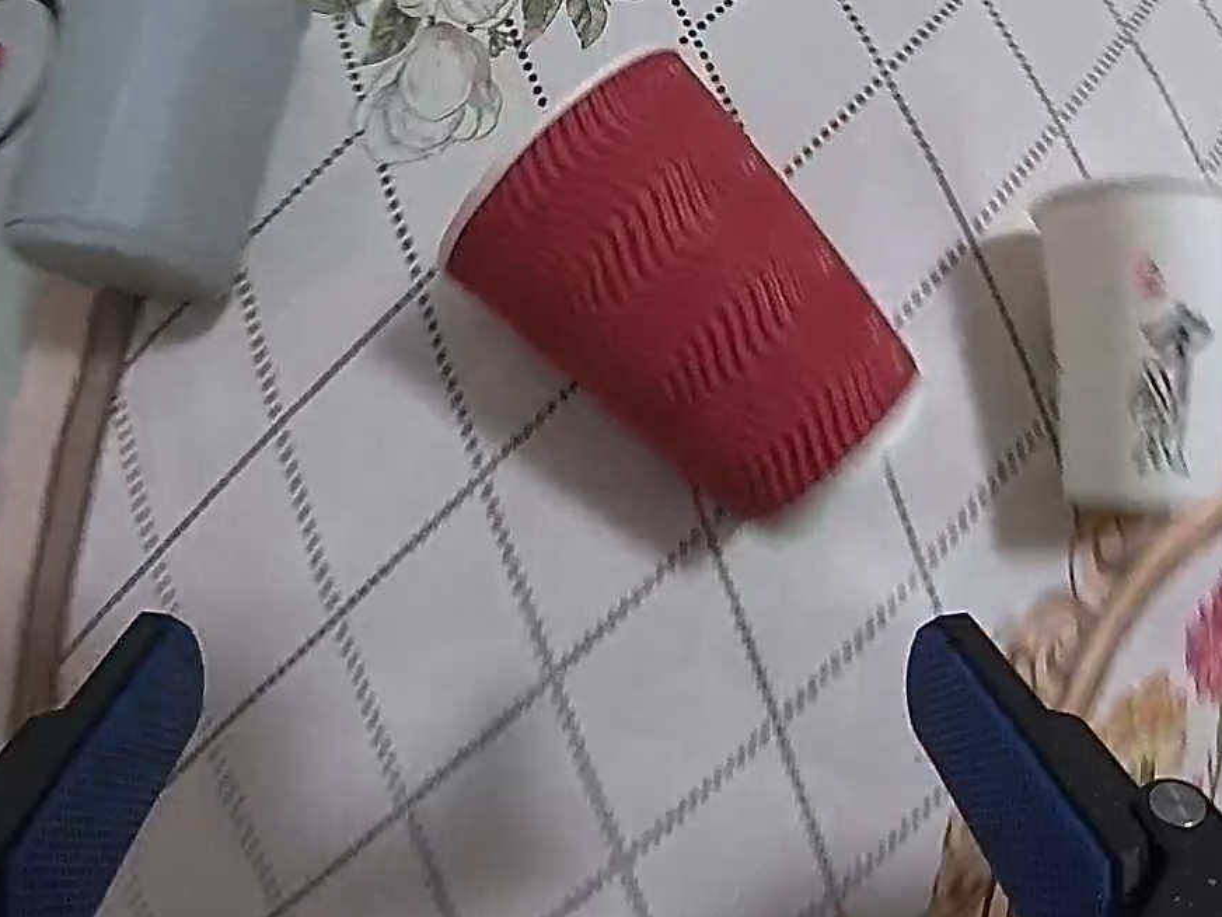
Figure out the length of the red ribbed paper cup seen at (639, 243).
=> 10.2 centimetres end to end.
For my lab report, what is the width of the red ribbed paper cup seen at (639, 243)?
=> Maybe 6.8 centimetres.
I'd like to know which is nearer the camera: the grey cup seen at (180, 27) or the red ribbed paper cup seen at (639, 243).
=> The red ribbed paper cup is nearer the lens.
